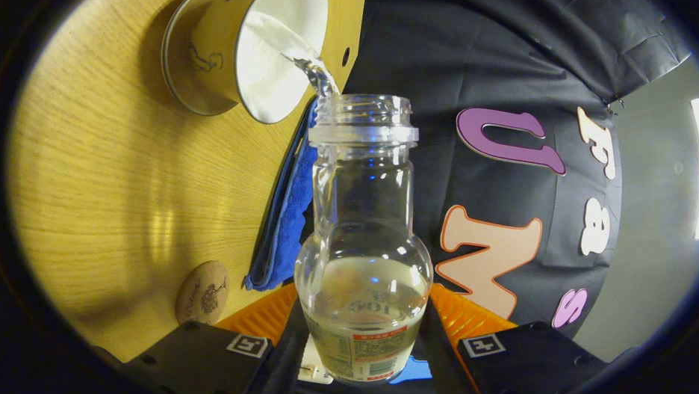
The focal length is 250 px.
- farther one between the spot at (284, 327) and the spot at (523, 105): spot at (523, 105)
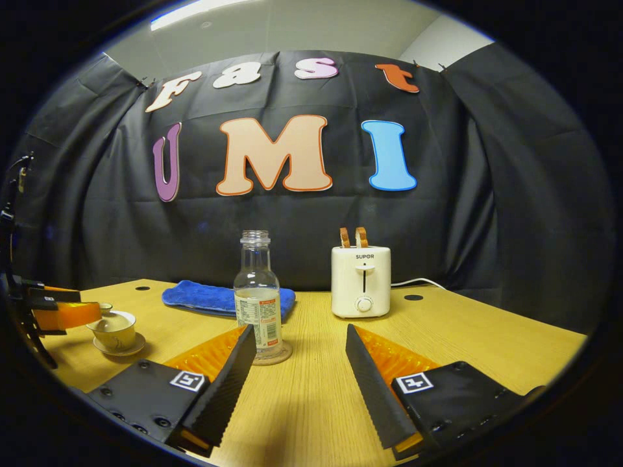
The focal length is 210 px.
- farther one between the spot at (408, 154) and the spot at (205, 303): spot at (408, 154)
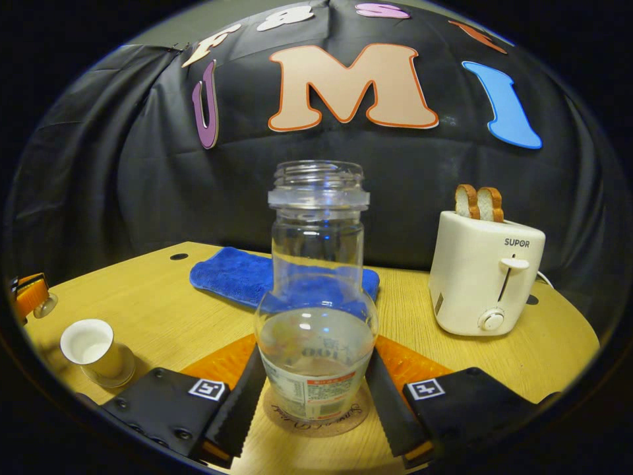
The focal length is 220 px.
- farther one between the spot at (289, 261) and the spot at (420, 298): spot at (420, 298)
